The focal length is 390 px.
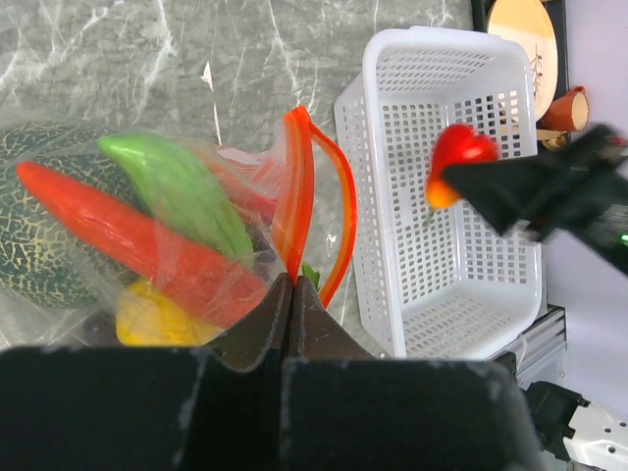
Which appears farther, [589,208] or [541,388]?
[541,388]

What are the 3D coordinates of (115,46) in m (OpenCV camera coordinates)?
(-0.162, -0.157, 0.311)

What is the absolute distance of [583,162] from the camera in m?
0.262

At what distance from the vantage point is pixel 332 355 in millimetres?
76

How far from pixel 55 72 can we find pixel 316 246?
281 mm

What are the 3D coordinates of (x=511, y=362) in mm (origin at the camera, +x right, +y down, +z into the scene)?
(348, 218, 667)

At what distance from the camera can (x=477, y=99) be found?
0.494 metres

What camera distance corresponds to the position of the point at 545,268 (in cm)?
78.0

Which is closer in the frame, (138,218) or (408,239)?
(138,218)

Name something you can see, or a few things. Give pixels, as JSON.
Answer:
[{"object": "netted dark green fruit", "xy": [25, 246]}]

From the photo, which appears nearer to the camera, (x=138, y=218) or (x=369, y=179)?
(x=138, y=218)

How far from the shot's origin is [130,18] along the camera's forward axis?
1.037ft

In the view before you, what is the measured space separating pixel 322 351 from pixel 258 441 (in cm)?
2.2

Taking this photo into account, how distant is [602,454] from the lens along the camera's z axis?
1.435 ft

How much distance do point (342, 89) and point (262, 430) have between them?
42.9cm

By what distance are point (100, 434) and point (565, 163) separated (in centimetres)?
32.0

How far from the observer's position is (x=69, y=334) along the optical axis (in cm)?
30.4

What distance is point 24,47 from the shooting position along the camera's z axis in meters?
0.280
